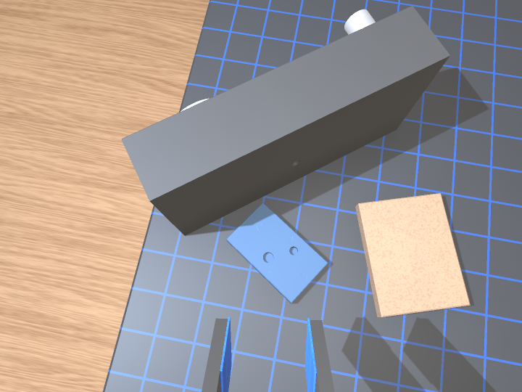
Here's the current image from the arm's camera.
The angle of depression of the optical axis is 74 degrees.
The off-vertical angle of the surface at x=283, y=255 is 90 degrees.
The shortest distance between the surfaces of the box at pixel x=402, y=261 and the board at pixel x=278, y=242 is 2.8 cm.
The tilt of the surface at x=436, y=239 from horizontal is 0 degrees.
